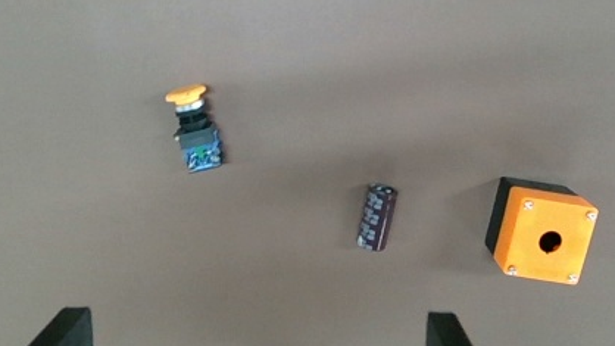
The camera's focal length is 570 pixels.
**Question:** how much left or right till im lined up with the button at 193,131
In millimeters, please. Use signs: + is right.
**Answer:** -89

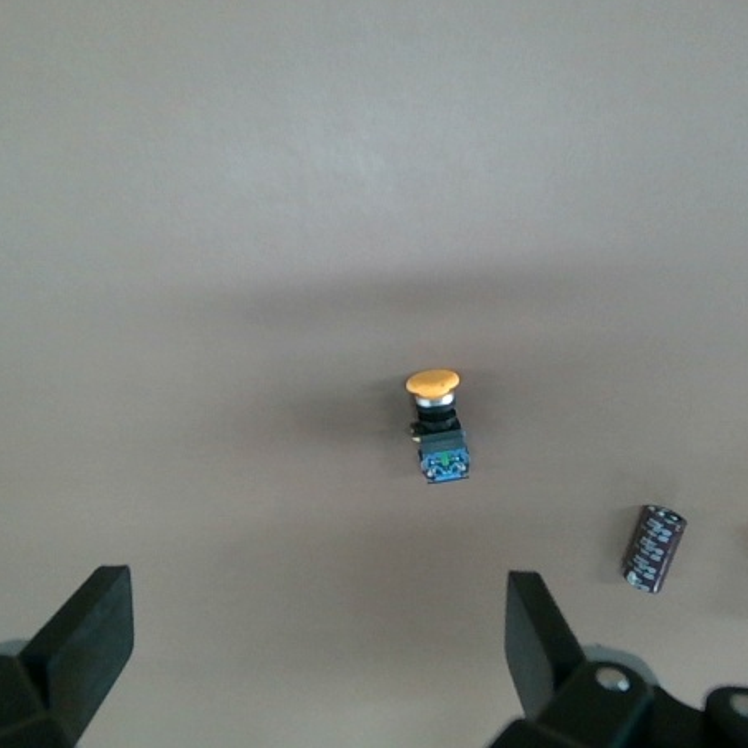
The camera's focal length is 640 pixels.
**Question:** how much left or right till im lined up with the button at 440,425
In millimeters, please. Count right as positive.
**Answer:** +67

